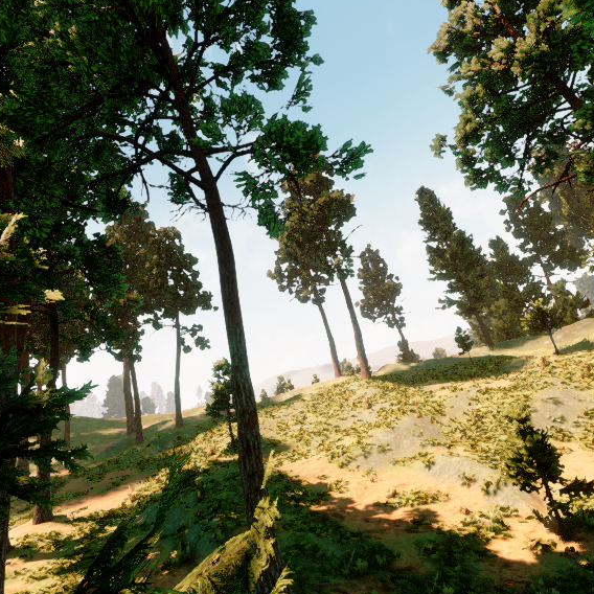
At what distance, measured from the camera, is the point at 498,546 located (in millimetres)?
9871

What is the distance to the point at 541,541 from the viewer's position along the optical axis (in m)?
9.83

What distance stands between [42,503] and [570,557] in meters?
11.8

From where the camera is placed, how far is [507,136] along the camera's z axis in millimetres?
15502

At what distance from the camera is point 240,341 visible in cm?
874

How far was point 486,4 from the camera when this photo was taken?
15328 millimetres

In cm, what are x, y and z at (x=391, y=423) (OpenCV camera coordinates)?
(542, 728, 1972)

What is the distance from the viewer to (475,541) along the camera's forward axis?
10215mm

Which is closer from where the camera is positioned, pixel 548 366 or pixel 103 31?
pixel 103 31

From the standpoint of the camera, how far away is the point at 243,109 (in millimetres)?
8488

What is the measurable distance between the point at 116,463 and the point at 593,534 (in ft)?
101

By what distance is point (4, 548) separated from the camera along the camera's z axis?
354 inches

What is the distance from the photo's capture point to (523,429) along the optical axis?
9.91 m

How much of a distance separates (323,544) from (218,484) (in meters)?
7.04

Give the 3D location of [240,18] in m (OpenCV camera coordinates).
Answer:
(-1.59, -7.69, 9.04)

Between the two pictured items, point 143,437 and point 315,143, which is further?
point 143,437

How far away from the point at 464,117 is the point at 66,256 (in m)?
20.7

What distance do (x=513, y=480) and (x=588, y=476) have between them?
5.35 m

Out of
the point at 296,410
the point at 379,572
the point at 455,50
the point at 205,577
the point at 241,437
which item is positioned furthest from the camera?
the point at 296,410

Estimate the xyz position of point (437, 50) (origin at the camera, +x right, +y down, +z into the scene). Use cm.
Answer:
(671, -1184, 1611)

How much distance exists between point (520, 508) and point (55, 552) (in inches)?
696

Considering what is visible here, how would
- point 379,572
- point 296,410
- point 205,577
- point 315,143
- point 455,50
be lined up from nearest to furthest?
point 205,577, point 315,143, point 379,572, point 455,50, point 296,410

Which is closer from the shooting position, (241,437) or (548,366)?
(241,437)
